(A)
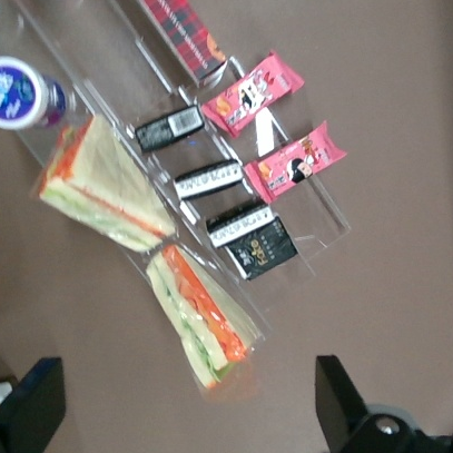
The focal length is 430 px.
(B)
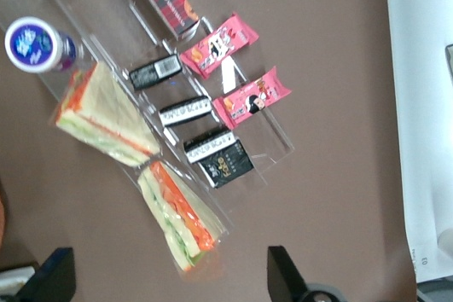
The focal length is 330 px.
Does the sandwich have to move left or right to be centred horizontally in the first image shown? Right
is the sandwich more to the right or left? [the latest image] Left
